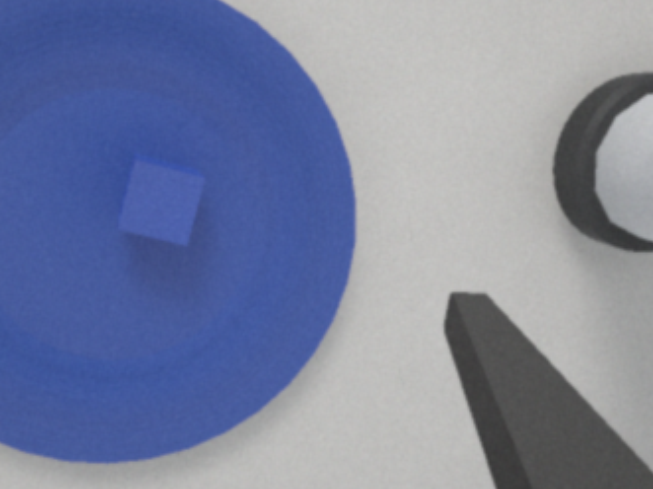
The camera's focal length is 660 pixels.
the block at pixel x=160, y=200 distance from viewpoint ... 267 mm
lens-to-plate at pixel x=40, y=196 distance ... 280 mm
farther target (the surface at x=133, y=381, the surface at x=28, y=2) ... the surface at x=133, y=381
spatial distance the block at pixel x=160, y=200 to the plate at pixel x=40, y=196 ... 60 mm
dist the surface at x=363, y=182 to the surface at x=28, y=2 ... 170 mm
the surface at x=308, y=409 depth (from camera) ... 346 mm
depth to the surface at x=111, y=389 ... 304 mm
